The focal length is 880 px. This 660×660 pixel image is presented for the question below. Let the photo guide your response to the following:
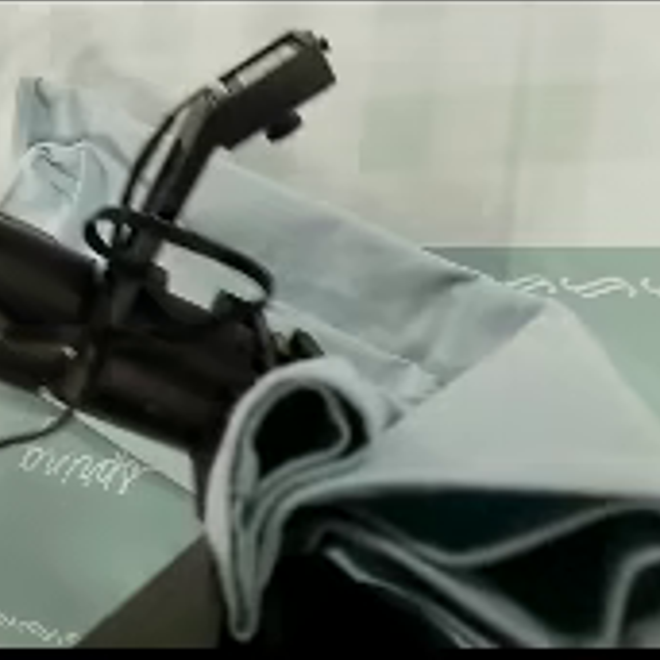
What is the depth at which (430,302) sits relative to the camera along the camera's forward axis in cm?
44.8

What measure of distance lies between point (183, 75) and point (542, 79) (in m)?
0.209

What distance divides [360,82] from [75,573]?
0.334 meters

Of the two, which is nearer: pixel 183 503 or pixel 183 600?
pixel 183 600

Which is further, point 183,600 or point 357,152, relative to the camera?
point 357,152

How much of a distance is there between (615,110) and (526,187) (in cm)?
5.0

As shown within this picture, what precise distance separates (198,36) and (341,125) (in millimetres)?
113

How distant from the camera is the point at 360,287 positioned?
463mm

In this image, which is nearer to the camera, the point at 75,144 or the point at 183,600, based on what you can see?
the point at 183,600

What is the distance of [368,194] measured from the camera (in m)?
0.475

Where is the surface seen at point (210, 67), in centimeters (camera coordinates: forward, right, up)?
(52.2, -7.0, 15.4)

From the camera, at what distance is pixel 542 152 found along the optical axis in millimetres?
439

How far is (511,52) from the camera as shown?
450 millimetres

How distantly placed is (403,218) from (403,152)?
0.113ft

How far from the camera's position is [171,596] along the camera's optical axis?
14.4cm

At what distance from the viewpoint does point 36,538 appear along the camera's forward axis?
54.5cm

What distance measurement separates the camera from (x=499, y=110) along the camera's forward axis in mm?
450

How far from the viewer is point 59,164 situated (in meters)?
0.557

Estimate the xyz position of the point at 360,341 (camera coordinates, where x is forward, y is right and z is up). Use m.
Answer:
(0.457, 0.016, -0.006)

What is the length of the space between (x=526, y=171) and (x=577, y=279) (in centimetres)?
5.9

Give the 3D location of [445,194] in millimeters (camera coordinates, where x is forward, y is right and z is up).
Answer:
(456, 58, 68)
